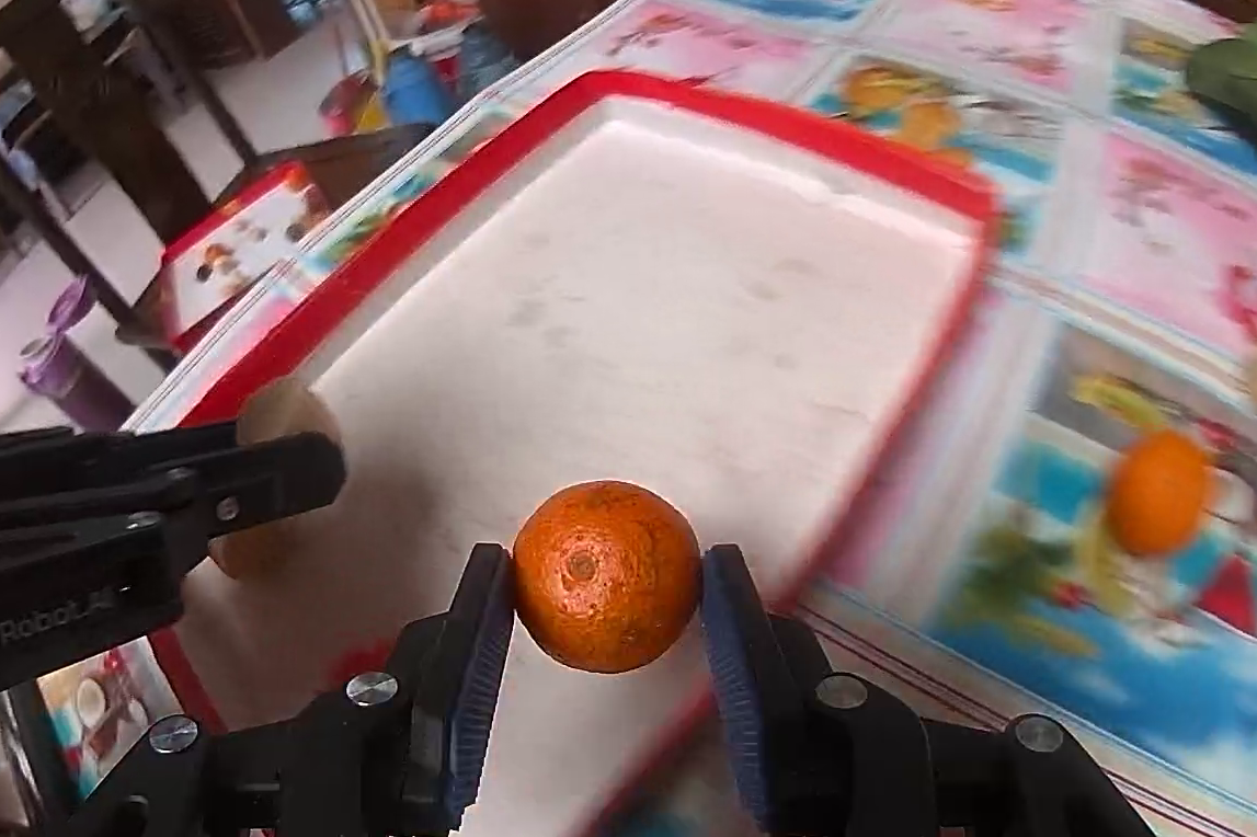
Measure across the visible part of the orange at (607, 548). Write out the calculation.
True span: about 3.5 cm
Edges: (607, 480), (607, 674)
Span in the image = 674 - 480 = 194 px
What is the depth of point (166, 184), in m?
0.829
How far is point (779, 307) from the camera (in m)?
0.223
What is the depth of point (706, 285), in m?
0.236
